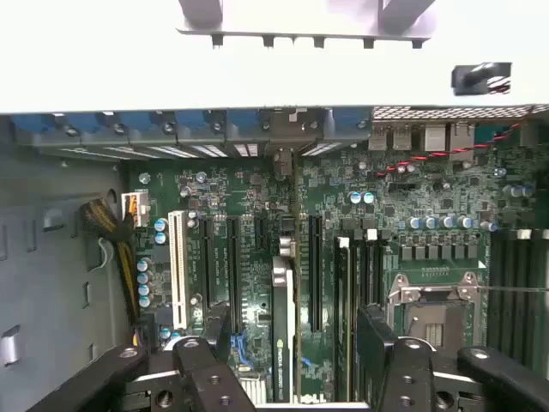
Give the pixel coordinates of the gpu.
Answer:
(283, 330)

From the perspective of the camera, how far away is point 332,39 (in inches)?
10.46

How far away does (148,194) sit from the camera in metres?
0.250

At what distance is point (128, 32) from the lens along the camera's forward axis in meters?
0.257

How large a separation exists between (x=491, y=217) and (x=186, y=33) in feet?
0.910

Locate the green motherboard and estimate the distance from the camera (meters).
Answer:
(404, 196), 0.258 meters

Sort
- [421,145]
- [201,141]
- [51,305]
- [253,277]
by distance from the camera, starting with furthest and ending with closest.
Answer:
[253,277] > [421,145] > [51,305] > [201,141]

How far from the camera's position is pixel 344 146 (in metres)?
0.175

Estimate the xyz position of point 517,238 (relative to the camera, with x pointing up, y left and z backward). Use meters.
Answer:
(-0.021, -0.181, -0.248)

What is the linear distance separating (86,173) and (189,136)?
0.094m

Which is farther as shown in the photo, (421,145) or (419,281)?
(419,281)

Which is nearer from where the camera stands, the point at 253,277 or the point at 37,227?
the point at 37,227

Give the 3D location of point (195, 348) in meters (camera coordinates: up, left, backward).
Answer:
(-0.041, 0.023, -0.100)

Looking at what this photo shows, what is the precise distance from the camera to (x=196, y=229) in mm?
253

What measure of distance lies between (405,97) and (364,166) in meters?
0.142

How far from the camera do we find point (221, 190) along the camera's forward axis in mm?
252

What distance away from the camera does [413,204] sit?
0.259 m

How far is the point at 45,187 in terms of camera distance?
0.161 metres

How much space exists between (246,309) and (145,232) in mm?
97
